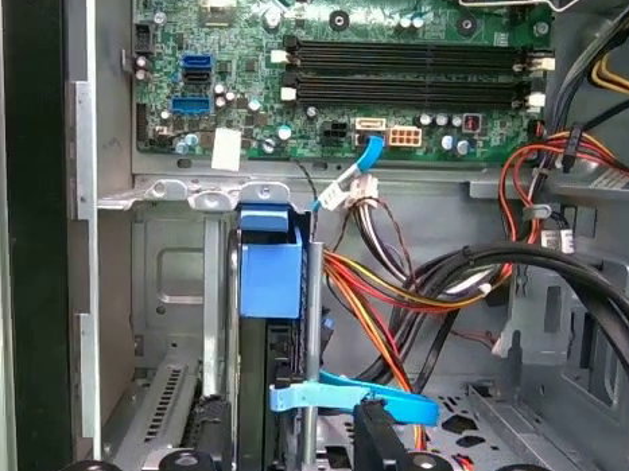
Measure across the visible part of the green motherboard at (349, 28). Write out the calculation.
Physical size ≈ 24.2 cm
Edges: (134, 24), (548, 33)
Size in the image = √((548 - 134)² + (33 - 24)²) = 414 px
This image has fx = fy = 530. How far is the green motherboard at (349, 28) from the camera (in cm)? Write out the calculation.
Distance from the camera = focal length · physical size / size in the image = 530 · 24.2 / 414 = 31.0 cm
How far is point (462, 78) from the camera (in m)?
0.31
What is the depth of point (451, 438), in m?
0.29
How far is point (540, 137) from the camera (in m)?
0.32
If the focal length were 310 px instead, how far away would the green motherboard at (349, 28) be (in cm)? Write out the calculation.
Distance from the camera = focal length · physical size / size in the image = 310 · 24.2 / 414 = 18.1 cm
